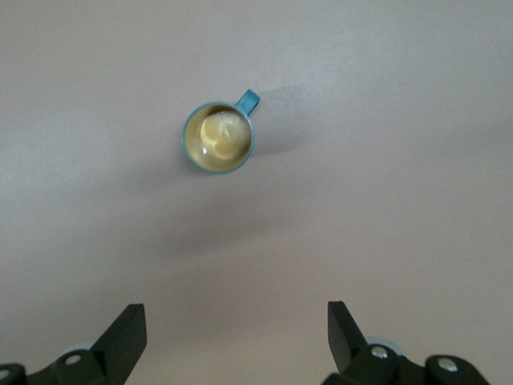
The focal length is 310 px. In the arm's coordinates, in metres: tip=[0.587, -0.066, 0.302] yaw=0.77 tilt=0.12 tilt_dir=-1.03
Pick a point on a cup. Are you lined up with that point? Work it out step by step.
Cup: pixel (218, 135)
Where the gripper would land: (254, 186)
Offset right in the picture ≈ -0.051 m
Offset up in the picture ≈ 0.076 m
Picture right, in the arm's axes = (cos(yaw), sin(yaw)) = (cos(0.77), sin(0.77)) = (0.718, 0.696)
Picture up, in the arm's axes = (-sin(yaw), cos(yaw)) = (-0.696, 0.718)
Move = offset right × picture right + offset up × picture up = -0.051 × (0.718, 0.696) + 0.076 × (-0.696, 0.718) = (-0.090, 0.019) m
New position = tip + move = (0.587, -0.066) + (-0.090, 0.019) = (0.497, -0.047) m
Length of the move = √((-0.090)² + 0.019²) = 0.092 m
Lined up (within 0.02 m)? 0.092 ≥ 0.02, so no
